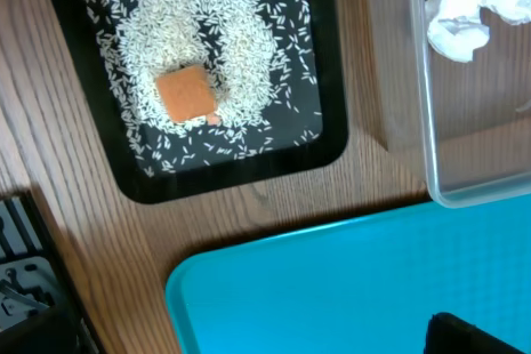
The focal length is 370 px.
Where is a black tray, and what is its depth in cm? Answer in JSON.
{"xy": [150, 190], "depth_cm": 32.3}
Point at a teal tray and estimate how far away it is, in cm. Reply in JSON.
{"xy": [304, 306], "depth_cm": 39.5}
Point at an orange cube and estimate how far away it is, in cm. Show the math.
Pixel: (185, 91)
Opposite edges: (163, 102), (209, 87)
Apparent size = sqrt((209 - 163)^2 + (102 - 87)^2) = 48 px
Actual size: about 3.6 cm
Distance from the camera = focal length * actual size / apparent size = 370 * 3.6 / 48 = 27.8 cm
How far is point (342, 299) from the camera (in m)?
0.396
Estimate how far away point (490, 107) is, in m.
0.336
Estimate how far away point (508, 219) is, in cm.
38.0
